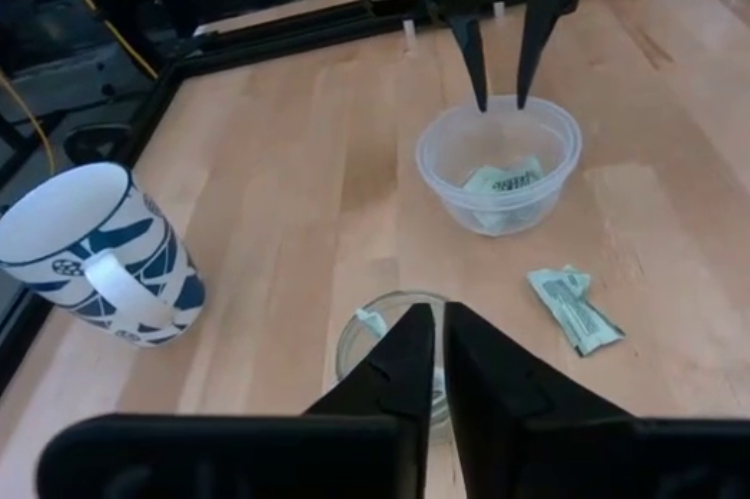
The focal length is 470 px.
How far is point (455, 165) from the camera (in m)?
0.34
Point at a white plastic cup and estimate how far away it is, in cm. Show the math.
Position in the image: (473, 139)
Edges: (444, 203), (565, 111)
Apparent span = sqrt((565 - 444)^2 + (203 - 111)^2) = 152 px
Physical span: about 10.3 cm
Distance = focal length * physical span / apparent span = 470 * 10.3 / 152 = 31.8 cm
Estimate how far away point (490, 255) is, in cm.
30.7
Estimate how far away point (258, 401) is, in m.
0.27
